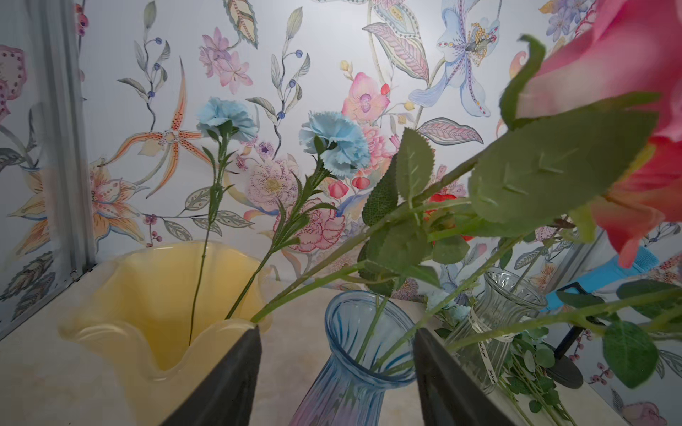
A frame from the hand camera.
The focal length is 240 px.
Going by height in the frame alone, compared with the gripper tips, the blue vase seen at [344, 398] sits lower.
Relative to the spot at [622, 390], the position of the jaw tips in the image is higher.
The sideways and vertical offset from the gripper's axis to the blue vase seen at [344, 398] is 6 millimetres right and 161 millimetres down.
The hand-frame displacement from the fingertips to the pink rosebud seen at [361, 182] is 51 millimetres right, 104 millimetres down and 432 millimetres forward.
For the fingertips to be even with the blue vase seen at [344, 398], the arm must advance 61 millimetres.
